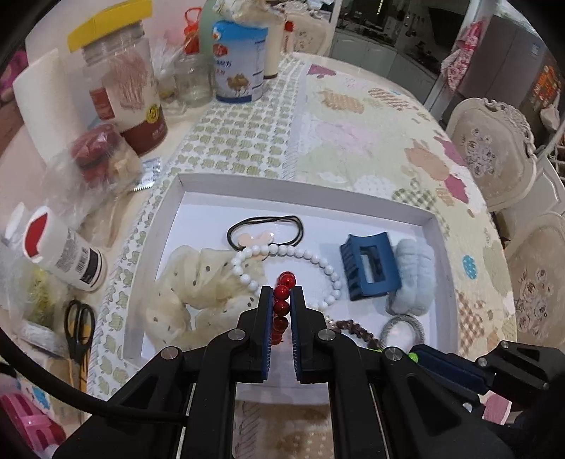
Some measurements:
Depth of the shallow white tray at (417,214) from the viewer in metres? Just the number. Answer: 0.248
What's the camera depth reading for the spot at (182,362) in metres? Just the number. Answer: 0.064
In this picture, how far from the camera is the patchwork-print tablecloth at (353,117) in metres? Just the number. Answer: 0.380
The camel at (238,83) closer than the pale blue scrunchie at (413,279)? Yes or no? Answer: No
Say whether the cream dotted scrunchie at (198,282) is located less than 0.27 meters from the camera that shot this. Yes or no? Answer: Yes
